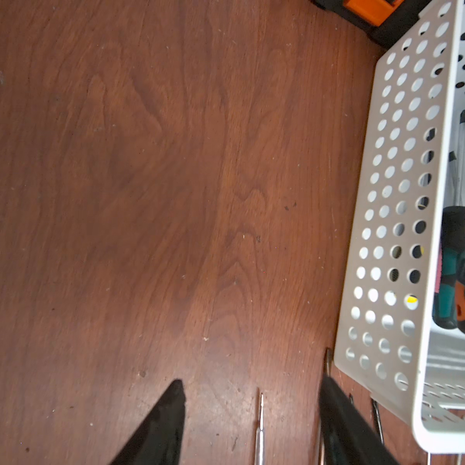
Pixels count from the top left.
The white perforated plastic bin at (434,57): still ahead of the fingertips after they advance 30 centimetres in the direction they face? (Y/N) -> N
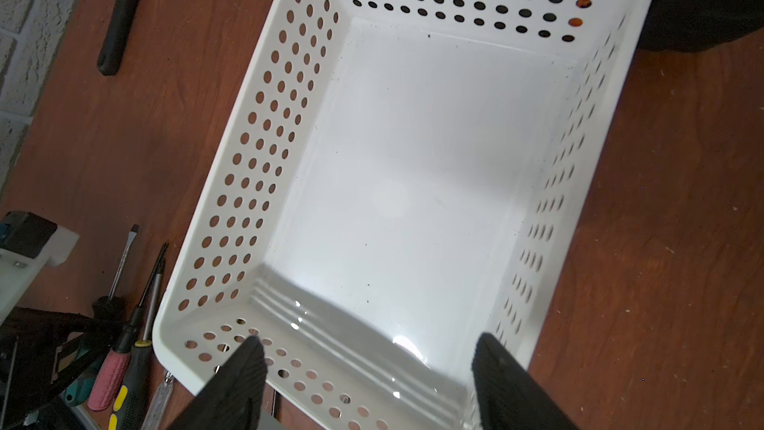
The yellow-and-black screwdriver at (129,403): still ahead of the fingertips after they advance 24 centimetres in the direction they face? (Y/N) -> N
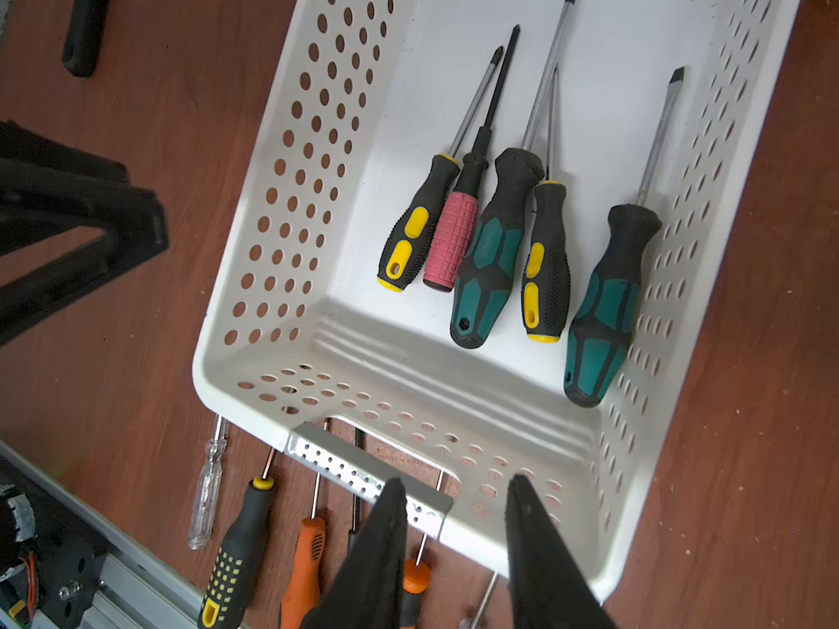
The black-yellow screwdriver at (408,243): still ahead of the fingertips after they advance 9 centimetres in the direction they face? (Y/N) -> Y
